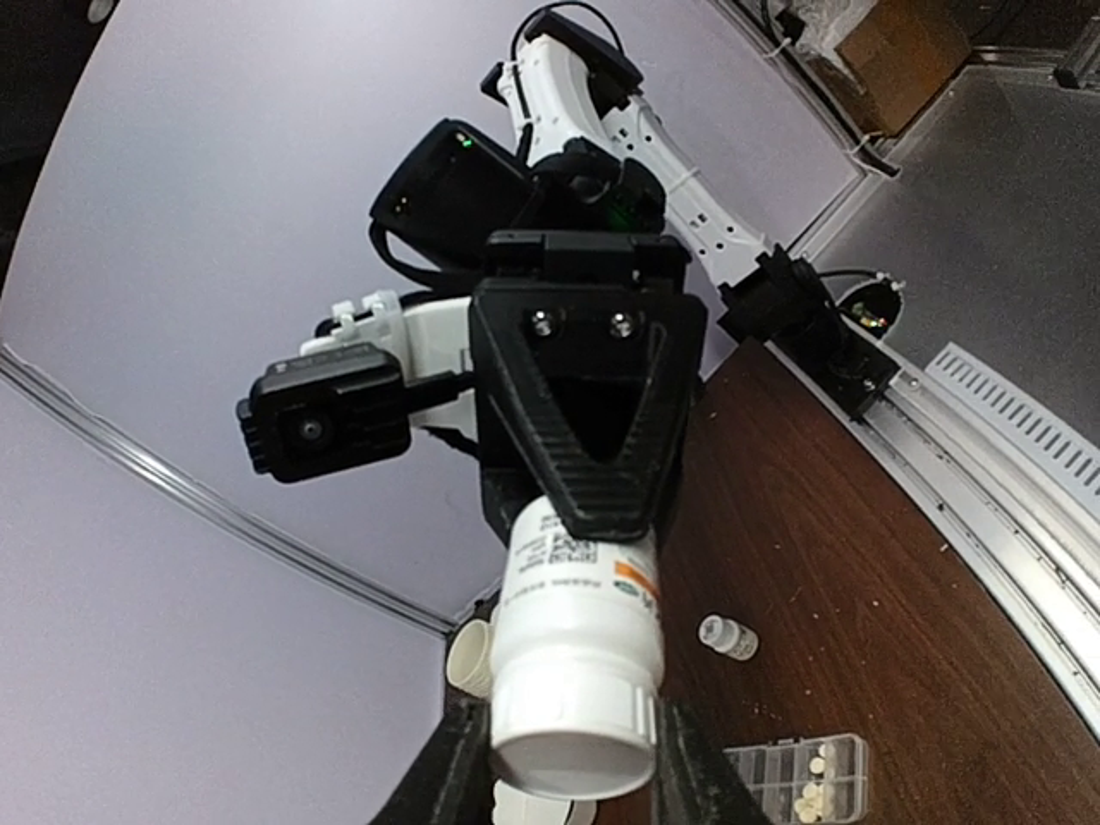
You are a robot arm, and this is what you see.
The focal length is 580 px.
The distance between the lens and the white bottle at pixel (578, 657) is 3.5 inches.
The real width of the white bottle at pixel (578, 657) is roughly 1.2 inches.
The small bottle at pixel (727, 636) and the white bottle at pixel (578, 657) are 15.8 inches apart.
